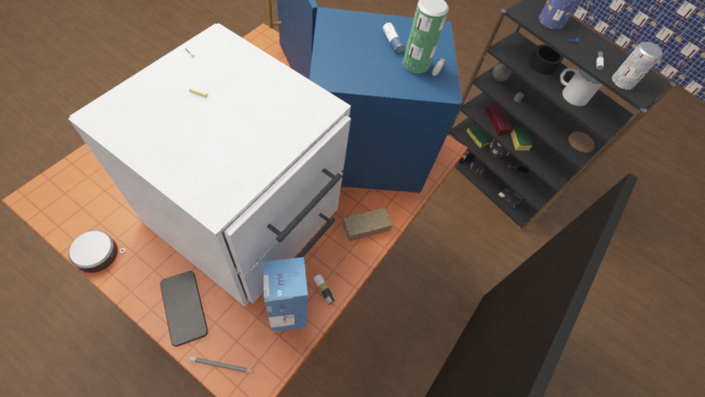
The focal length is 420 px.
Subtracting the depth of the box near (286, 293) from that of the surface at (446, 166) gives 0.43 m.
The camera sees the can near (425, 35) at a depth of 0.74 m.
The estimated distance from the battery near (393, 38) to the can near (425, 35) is 0.11 m.
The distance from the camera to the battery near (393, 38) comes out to 0.83 m.
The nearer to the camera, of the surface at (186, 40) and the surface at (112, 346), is the surface at (112, 346).
